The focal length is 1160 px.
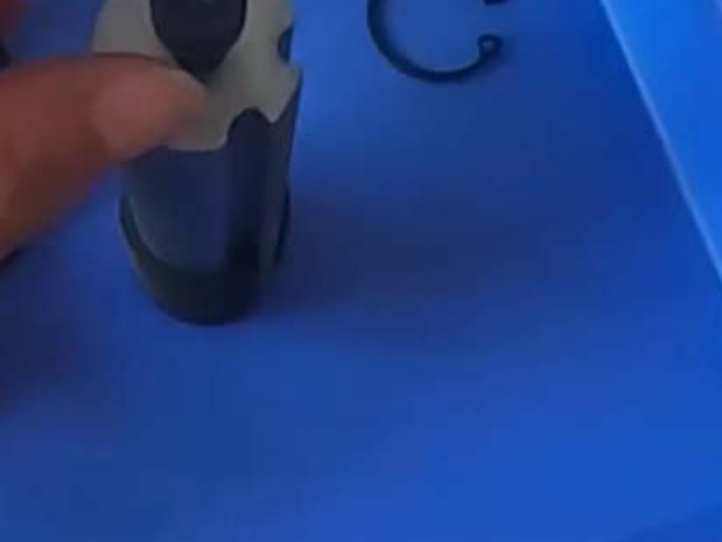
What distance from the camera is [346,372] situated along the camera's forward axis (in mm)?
293

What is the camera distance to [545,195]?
0.301m

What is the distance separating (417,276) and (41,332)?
0.096m

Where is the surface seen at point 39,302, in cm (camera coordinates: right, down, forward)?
(-8.0, 0.8, 28.2)

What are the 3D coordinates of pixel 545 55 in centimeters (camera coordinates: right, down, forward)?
(4.6, -5.5, 30.5)

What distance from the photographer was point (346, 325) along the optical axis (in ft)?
0.969

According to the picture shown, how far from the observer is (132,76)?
14.2 cm

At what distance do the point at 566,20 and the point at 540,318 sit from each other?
7.7cm

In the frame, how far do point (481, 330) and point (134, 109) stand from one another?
0.554ft

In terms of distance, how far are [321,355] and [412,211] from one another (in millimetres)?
44

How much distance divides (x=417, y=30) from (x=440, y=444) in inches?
4.17

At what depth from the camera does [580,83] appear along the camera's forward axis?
304mm

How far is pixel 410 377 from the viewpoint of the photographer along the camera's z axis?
295 millimetres

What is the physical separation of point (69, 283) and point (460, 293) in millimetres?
99

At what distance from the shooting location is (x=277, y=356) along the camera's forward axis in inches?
11.48

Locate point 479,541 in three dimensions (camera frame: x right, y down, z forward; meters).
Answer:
(0.029, 0.066, 0.287)

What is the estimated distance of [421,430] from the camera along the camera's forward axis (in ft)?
0.961

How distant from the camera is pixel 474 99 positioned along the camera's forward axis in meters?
0.304
